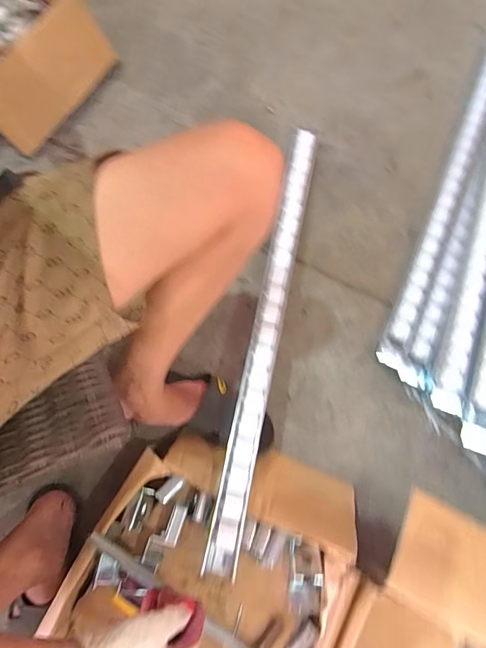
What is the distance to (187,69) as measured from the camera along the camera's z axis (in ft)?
2.839

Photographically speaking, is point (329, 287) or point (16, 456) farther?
point (329, 287)

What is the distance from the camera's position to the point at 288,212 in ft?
2.343

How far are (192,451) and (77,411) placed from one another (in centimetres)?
18.8

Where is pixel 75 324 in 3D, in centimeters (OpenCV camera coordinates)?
(-18.2, -0.1, 42.8)

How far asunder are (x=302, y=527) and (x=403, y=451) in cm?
24.3

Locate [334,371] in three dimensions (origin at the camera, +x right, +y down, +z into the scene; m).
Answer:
(0.167, 0.085, 0.728)

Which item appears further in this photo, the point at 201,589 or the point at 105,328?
the point at 201,589

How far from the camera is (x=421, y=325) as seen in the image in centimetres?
71.9

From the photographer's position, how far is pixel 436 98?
2.831ft

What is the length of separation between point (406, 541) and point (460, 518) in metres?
0.086

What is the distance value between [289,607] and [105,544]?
27.7 cm

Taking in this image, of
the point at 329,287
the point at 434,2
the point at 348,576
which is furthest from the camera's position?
the point at 434,2

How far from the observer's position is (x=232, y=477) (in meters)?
0.561

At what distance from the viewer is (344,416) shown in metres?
0.714

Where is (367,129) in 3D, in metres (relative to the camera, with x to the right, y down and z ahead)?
(0.272, -0.427, 0.837)

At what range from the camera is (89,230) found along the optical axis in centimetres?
38.8

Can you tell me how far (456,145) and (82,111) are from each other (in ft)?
2.622

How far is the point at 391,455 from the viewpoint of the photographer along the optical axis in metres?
0.700

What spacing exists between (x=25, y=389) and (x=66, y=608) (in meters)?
0.366

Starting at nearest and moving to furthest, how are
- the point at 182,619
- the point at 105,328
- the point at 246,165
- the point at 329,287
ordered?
the point at 246,165, the point at 105,328, the point at 182,619, the point at 329,287

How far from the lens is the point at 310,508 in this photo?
0.588 m
